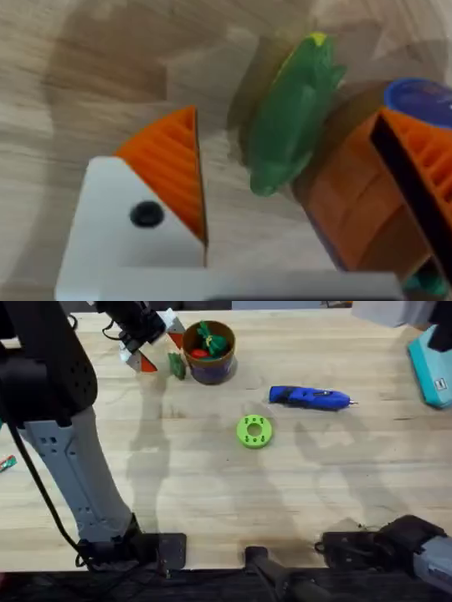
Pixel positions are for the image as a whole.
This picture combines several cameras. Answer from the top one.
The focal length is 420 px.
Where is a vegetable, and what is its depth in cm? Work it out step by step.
Location: (290, 123)
Endpoints: (258, 195), (324, 34)
Size in the image = √((324 − 258)² + (195 − 34)²) = 174 px
True size ≈ 9.3 cm
Depth = focal length × true size / size in the image = 420 × 9.3 / 174 = 22.4 cm
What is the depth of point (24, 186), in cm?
21.3
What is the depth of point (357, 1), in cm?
21.4
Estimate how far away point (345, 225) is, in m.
0.217
